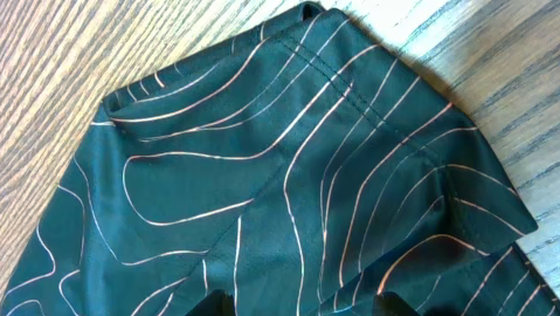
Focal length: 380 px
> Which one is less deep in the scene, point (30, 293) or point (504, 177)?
point (504, 177)
